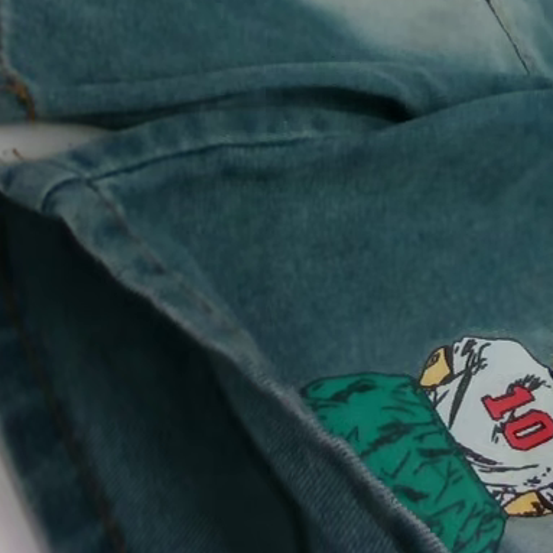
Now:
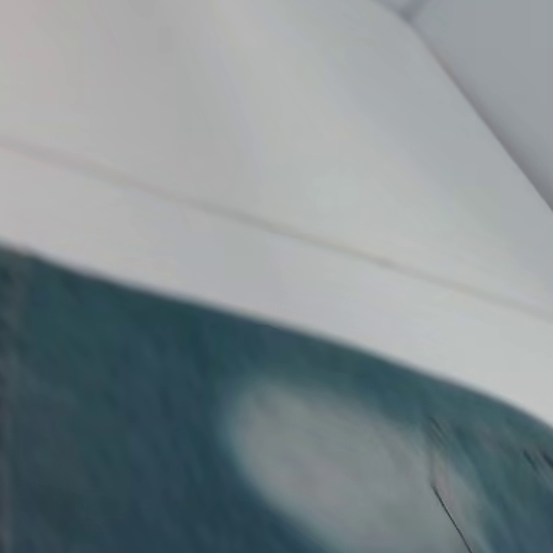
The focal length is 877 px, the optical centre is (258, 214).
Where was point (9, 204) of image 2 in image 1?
out of view
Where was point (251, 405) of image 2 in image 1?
out of view
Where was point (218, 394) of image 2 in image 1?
out of view
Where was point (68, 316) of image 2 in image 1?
out of view
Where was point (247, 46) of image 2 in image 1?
out of view
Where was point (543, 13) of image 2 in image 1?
out of view
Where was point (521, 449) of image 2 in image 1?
out of view
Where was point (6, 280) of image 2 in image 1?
out of view
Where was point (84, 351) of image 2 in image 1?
out of view
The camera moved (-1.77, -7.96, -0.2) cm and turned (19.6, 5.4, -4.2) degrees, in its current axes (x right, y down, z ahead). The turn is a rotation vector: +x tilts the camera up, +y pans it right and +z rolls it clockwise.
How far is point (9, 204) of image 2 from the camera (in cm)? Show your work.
In image 1: out of view, so can't triangulate
Depth ≈ 38.8 cm
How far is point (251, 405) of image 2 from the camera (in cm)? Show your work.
In image 1: out of view, so can't triangulate
Depth ≈ 39.3 cm
